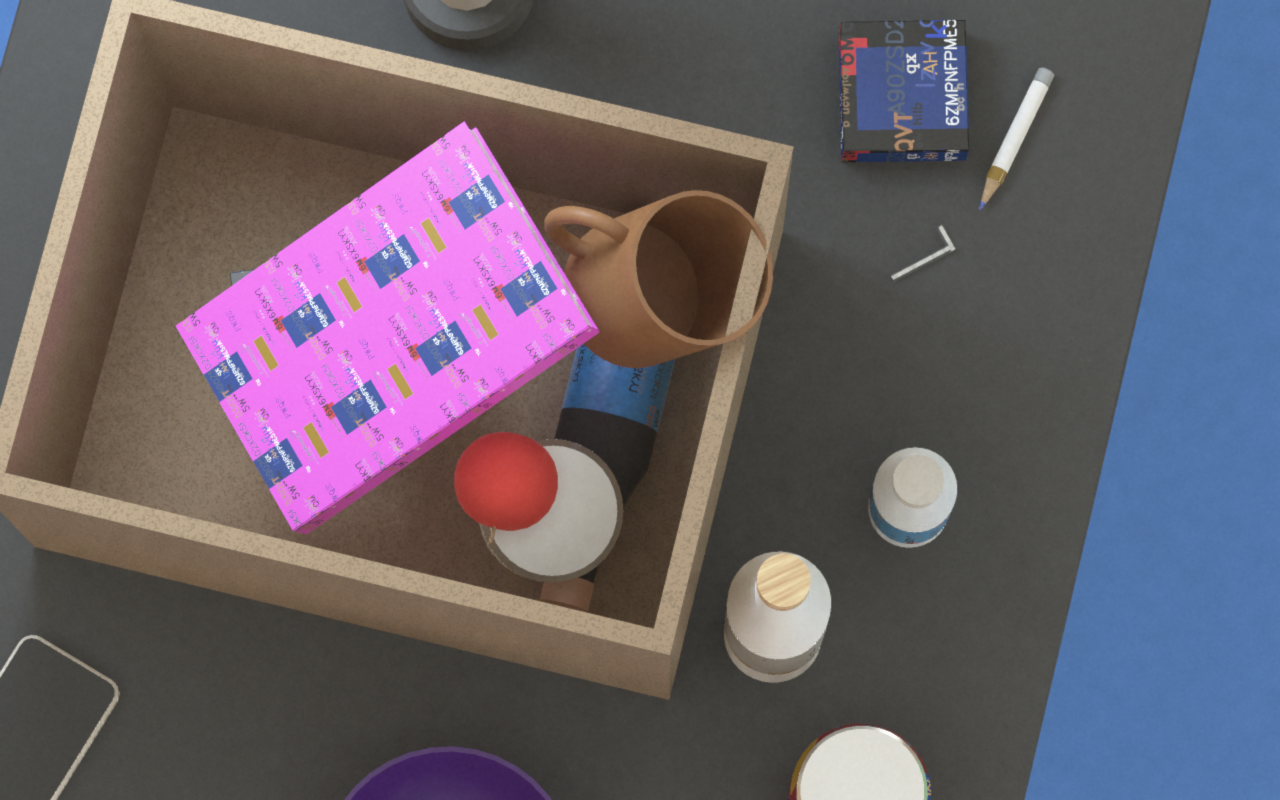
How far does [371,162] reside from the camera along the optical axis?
2.678m

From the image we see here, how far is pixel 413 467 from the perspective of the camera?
2643 mm

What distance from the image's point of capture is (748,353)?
100.25 inches

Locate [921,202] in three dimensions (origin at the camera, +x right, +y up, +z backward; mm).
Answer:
(175, 123, -2675)

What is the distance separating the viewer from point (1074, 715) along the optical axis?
3465mm

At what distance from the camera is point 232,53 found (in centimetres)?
251.0

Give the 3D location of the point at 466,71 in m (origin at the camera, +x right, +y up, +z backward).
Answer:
(-0.099, 0.188, -2.464)

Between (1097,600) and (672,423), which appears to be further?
(1097,600)

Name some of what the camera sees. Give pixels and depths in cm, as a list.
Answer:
- bottle (912, 497): 253.6 cm

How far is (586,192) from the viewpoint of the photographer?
2.641m

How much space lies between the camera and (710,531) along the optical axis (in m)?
2.638

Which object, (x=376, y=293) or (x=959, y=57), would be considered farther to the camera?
(x=959, y=57)

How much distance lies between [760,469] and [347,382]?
0.305 metres

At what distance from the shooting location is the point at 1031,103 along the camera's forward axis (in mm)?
2675

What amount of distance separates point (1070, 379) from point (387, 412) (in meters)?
0.455

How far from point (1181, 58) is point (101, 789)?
0.806 metres

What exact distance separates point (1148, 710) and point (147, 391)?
3.644ft

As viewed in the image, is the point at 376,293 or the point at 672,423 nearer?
the point at 376,293
